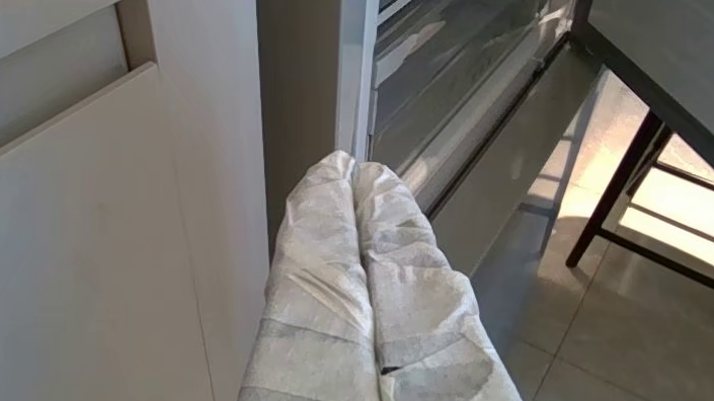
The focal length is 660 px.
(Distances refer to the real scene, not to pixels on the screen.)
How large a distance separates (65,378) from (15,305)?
64mm

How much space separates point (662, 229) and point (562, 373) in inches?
21.95

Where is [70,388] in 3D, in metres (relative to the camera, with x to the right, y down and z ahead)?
(-0.144, 0.094, 0.314)

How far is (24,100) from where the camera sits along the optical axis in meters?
0.24

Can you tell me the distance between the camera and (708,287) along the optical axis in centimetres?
158.3

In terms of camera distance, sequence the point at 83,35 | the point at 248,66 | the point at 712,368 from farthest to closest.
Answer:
the point at 712,368, the point at 248,66, the point at 83,35

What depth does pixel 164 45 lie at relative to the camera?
0.29 metres

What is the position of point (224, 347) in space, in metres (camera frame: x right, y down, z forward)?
(-0.094, 0.105, 0.456)

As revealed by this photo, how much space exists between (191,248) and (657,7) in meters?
0.69

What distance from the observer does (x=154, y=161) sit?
31.1 centimetres

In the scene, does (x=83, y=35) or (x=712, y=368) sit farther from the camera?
(x=712, y=368)

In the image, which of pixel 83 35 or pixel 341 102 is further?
pixel 341 102

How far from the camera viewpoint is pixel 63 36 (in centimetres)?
25.0

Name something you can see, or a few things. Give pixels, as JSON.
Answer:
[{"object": "fridge", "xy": [472, 8]}]

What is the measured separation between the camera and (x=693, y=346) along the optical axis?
1444 millimetres

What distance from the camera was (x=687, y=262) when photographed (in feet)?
5.34

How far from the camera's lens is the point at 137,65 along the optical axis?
0.29 m

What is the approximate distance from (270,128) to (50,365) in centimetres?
22.2
